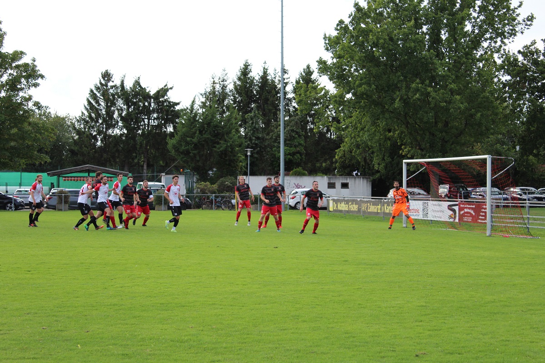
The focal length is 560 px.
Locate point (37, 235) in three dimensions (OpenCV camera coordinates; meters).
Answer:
(-7.31, 1.69, 17.47)

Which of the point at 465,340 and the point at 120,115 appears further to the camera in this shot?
the point at 120,115

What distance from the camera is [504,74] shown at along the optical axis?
140ft

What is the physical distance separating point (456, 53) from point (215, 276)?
34.0 m

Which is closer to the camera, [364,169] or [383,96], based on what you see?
[383,96]

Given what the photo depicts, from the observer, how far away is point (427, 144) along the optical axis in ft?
133

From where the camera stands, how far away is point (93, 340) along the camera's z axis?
5562mm

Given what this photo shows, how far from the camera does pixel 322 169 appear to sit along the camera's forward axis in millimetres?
73500

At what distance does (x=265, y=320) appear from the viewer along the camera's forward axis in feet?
21.2

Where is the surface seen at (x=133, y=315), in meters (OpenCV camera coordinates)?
(-1.64, 1.58, 6.63)

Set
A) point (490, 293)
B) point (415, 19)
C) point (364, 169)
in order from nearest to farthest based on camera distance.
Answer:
1. point (490, 293)
2. point (415, 19)
3. point (364, 169)

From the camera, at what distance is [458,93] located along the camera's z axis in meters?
39.8

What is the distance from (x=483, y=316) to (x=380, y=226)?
56.3ft

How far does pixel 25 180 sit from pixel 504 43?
150ft

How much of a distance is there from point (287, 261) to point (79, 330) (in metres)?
6.14

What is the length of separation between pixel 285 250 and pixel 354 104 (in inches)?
1113

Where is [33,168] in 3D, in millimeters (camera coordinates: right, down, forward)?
(-27187, -1472, 63875)

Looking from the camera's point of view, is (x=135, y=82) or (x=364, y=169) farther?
(x=135, y=82)

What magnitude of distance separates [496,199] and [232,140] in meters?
32.4

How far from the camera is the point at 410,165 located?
43.8m

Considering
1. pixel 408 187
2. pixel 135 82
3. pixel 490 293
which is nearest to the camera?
pixel 490 293

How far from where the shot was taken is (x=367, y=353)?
5.23 m

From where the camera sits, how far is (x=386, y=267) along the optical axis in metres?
10.8
